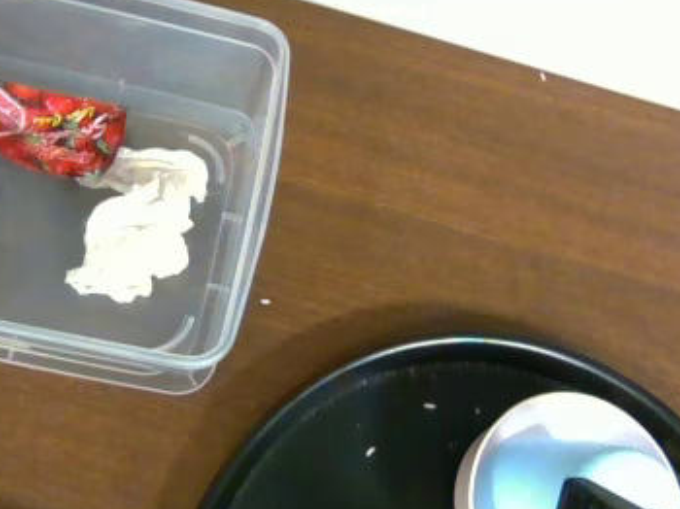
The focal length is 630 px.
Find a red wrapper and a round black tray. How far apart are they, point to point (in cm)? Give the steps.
Red wrapper: pixel (59, 133), depth ≈ 38.1 cm
Round black tray: pixel (309, 496), depth ≈ 35.9 cm
Difference across the image ≈ 26.0 cm
Depth difference = 38.1 − 35.9 = 2.2 cm
Distance = √(difference across the image² + depth difference²) = √(26.0² + 2.2²) = 26.1 cm
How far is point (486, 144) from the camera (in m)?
0.45
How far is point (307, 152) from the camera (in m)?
0.43
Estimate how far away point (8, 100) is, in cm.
38.5
